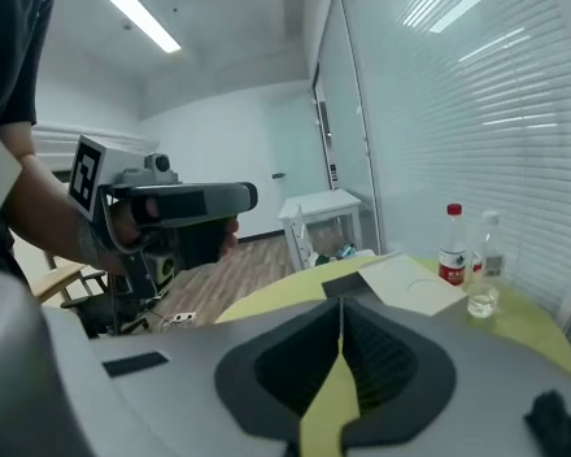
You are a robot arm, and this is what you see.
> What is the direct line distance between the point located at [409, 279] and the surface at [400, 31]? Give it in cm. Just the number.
91.5
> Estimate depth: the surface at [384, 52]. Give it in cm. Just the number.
60.5
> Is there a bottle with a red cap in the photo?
Yes, there is.
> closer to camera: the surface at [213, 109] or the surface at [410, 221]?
surface at [410, 221]
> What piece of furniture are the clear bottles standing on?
The bottles are standing on a yellow-green table.
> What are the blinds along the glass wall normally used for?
They are normally used to block light and give privacy.
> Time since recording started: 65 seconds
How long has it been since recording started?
It has been 65 seconds since recording started.
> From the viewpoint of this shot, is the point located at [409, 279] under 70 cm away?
Yes
